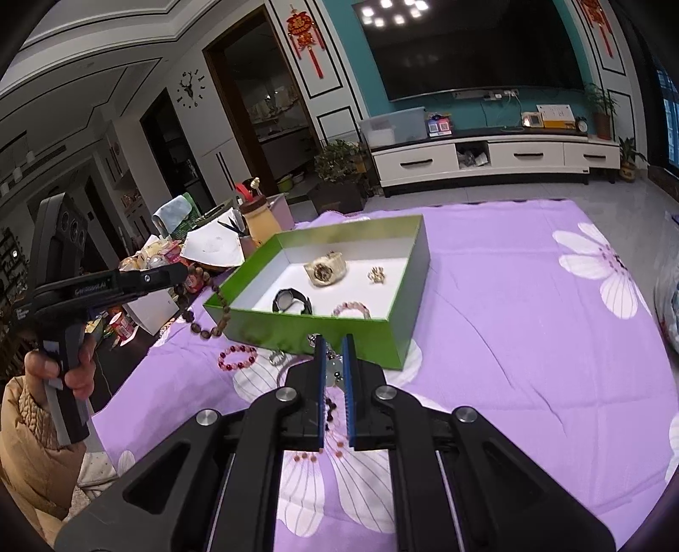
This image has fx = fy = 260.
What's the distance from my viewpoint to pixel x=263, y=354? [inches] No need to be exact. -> 13
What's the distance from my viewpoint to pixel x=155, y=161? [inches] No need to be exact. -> 116
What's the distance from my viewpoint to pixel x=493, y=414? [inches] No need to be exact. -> 7
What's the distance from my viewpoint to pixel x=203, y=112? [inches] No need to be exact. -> 88
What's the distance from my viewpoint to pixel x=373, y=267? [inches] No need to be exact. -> 16
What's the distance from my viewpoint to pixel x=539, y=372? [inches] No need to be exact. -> 7
